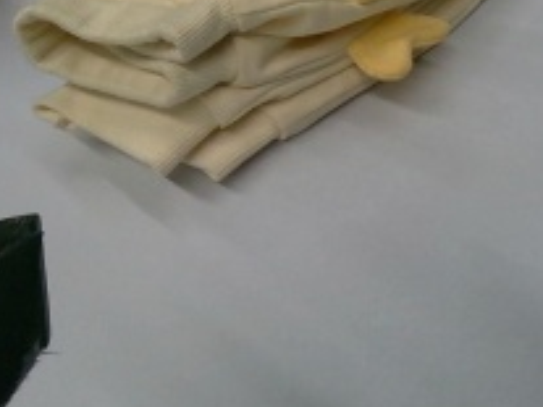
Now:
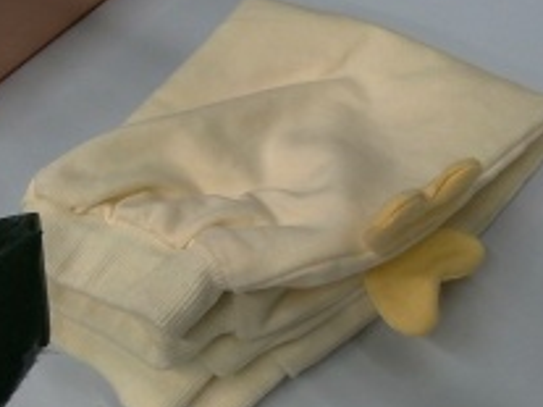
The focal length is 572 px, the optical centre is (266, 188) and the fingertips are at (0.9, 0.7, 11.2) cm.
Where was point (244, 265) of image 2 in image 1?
out of view
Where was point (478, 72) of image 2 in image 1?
out of view
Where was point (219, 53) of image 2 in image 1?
out of view
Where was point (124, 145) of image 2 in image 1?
out of view
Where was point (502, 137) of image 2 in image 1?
out of view
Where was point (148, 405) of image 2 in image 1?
[155, 148]
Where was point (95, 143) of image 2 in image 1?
out of view
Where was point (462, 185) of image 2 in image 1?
out of view
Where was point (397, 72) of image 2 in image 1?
out of view
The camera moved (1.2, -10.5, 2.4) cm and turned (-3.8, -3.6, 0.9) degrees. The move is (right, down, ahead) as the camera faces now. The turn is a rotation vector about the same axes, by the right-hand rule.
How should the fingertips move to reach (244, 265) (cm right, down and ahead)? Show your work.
Same point in image 1: out of view, so can't triangulate
Depth by eye ≈ 17.6 cm
Right of the camera = (x − centre x) × depth ÷ focal length = (244 − 266) × 17.6 ÷ 572 = -0.7 cm
Down from the camera = (y − centre y) × depth ÷ focal length = (265 − 188) × 17.6 ÷ 572 = 2.4 cm
From the fingertips = (right, down, depth) − fingertips = (-0.7, 2.4, 17.6) − (0.9, 0.7, 11.2) = (-1.6, 1.7, 6.4) cm
Between the fingers? no
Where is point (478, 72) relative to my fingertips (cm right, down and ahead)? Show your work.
Same point in image 1: out of view, so can't triangulate
Depth by eye ≈ 24.2 cm
Right of the camera = (x − centre x) × depth ÷ focal length = (478 − 266) × 24.2 ÷ 572 = 9.0 cm
Down from the camera = (y − centre y) × depth ÷ focal length = (72 − 188) × 24.2 ÷ 572 = -4.9 cm
From the fingertips = (right, down, depth) − fingertips = (9.0, -4.9, 24.2) − (0.9, 0.7, 11.2) = (8.1, -5.6, 13.0) cm
Between the fingers? no
